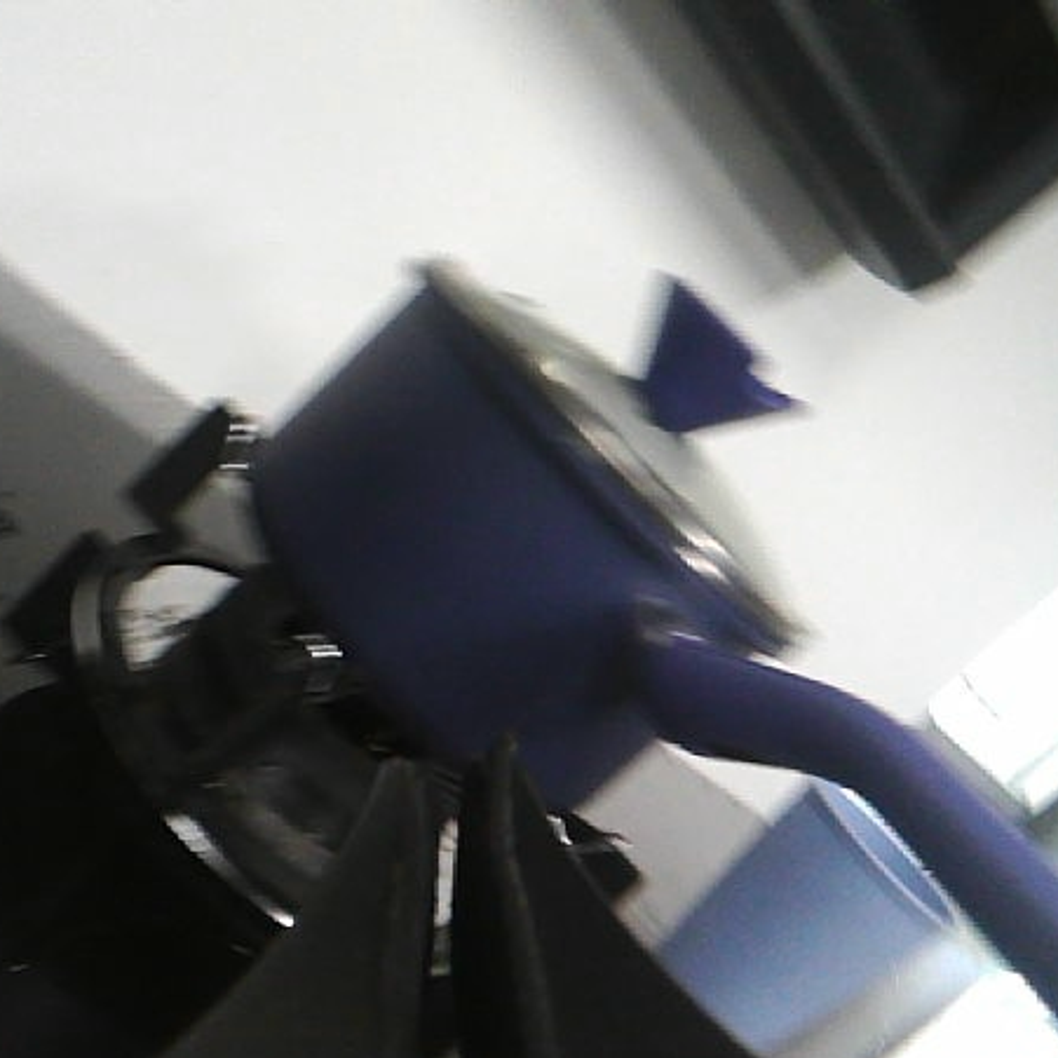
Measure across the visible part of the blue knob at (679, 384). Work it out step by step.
Physical span ≈ 3.6 cm
Edges: (648, 412), (737, 336)
Apparent span = sqrt((737 - 648)^2 + (412 - 336)^2) = 117 px
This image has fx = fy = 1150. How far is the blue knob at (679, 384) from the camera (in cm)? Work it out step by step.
Depth = focal length * physical span / apparent span = 1150 * 3.6 / 117 = 35.4 cm
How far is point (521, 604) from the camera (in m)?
0.29
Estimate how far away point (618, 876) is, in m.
0.35
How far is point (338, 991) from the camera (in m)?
0.07
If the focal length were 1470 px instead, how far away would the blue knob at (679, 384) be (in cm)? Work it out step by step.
Depth = focal length * physical span / apparent span = 1470 * 3.6 / 117 = 45.2 cm
